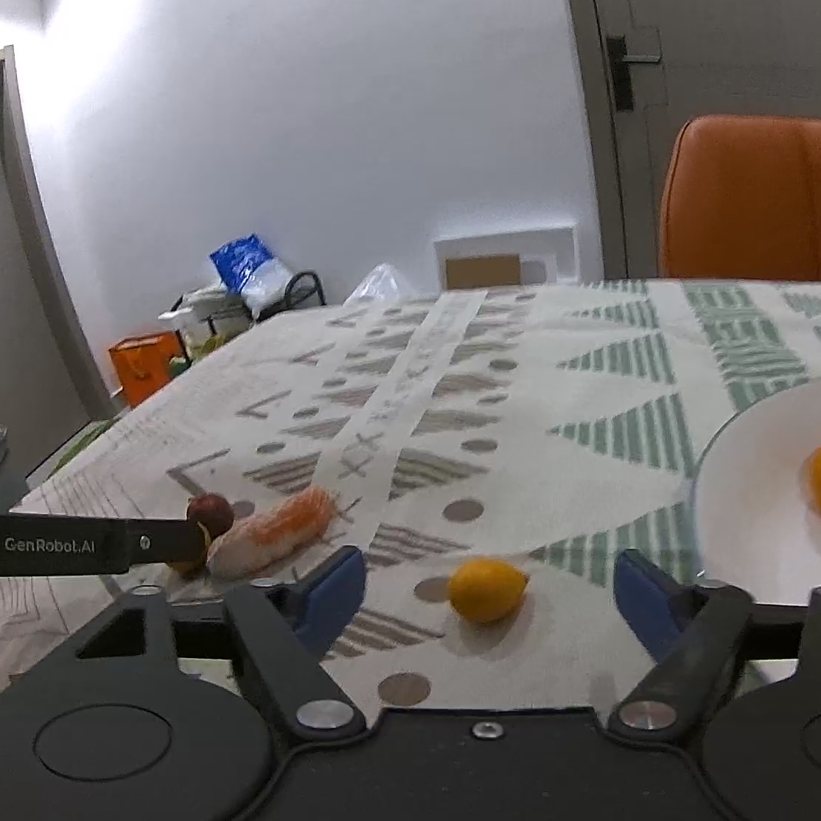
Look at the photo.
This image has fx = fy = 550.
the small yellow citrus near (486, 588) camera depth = 7.3 in
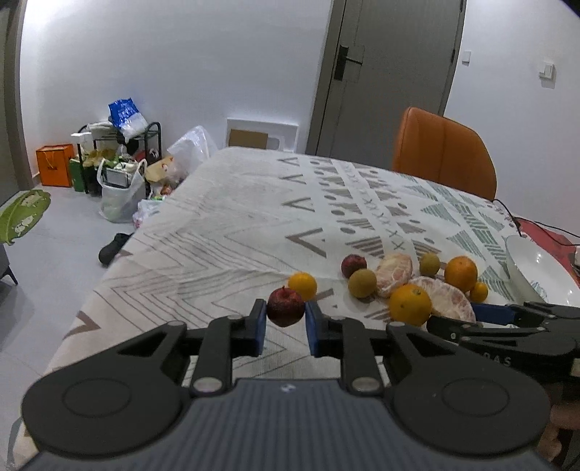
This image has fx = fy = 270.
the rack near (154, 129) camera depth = 60.0 in
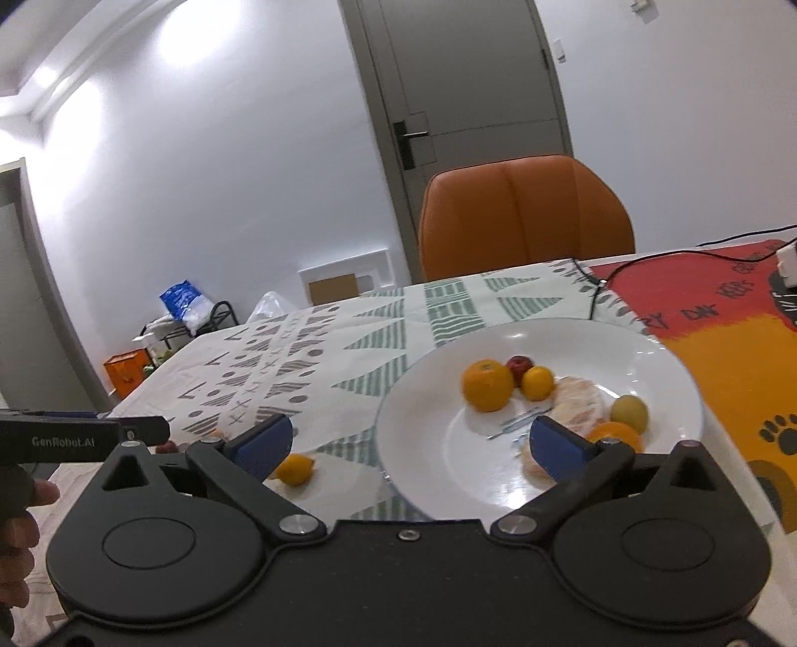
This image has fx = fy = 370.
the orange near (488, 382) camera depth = 9.9 in
